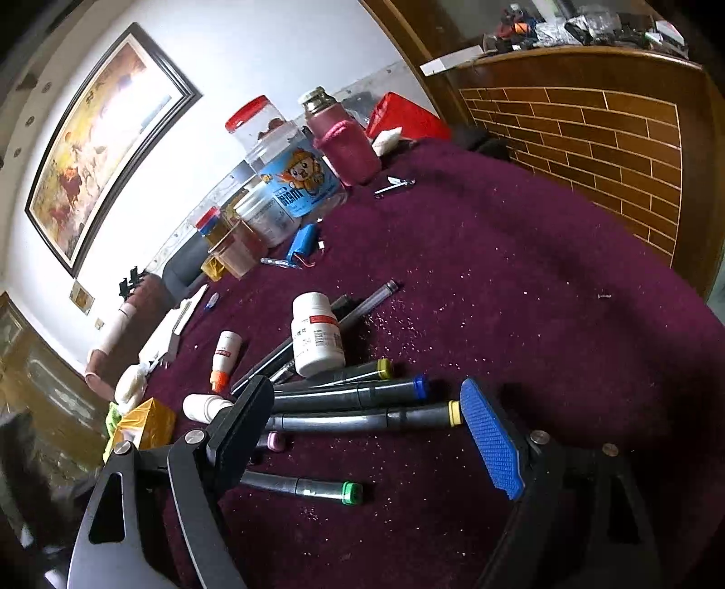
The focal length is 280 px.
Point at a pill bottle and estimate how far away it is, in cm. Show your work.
Location: (315, 335)
Endpoints: (292, 337), (340, 329)
Span in pixels = √((340 − 292)² + (337 − 329)²) = 49 px
True span ≈ 3.4 cm
Distance = focal length × true span ÷ span in pixels = 280 × 3.4 ÷ 49 = 19.4 cm
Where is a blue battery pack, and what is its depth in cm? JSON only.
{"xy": [304, 239], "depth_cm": 36.3}
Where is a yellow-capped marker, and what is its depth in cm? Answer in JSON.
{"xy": [363, 418], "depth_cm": 14.0}
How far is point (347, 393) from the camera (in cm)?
15.1
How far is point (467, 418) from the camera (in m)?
0.097
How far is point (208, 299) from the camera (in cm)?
54.0
